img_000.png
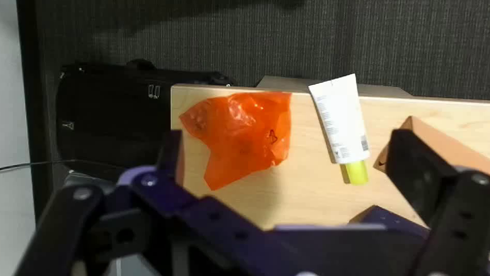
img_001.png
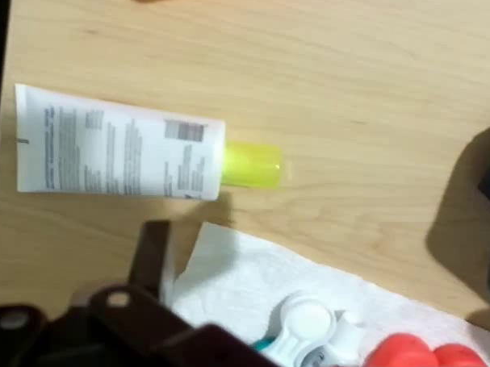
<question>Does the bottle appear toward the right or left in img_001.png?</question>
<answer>left</answer>
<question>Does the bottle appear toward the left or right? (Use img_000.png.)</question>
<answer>right</answer>
